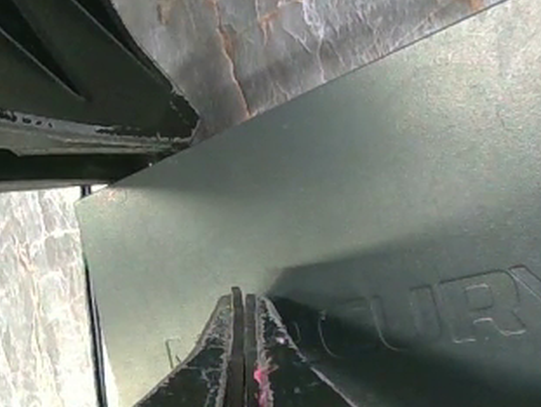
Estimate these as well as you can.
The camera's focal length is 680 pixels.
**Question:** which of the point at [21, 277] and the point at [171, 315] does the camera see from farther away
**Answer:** the point at [21, 277]

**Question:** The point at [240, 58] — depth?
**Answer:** 18 centimeters

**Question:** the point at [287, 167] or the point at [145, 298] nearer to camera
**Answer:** the point at [287, 167]

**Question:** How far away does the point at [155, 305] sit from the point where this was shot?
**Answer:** 17 centimeters

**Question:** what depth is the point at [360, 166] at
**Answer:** 13 centimeters

